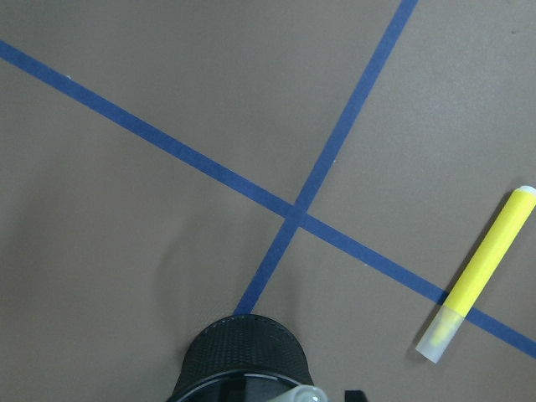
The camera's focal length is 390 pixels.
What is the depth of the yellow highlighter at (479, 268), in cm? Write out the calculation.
True size ≈ 13.2 cm
Endpoints: (425, 356), (531, 186)
Size in the image = √((531 − 425)² + (356 − 186)²) = 200 px
Depth = focal length × true size ÷ size in the image = 390 × 13.2 ÷ 200 = 25.7 cm
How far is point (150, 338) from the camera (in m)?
0.25
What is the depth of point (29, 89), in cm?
24.8
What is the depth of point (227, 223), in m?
0.25
